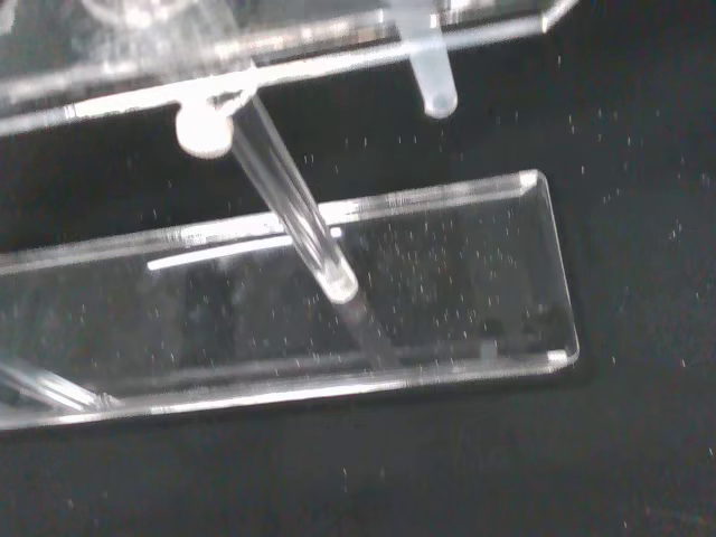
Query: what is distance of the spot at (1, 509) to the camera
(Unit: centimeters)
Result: 31.6
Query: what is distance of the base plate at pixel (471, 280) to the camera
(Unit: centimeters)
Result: 31.2
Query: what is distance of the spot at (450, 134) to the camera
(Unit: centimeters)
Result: 35.0
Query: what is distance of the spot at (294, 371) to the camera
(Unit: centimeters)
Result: 31.1
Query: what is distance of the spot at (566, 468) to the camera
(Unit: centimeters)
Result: 26.3
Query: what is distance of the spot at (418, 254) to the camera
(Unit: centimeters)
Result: 32.5
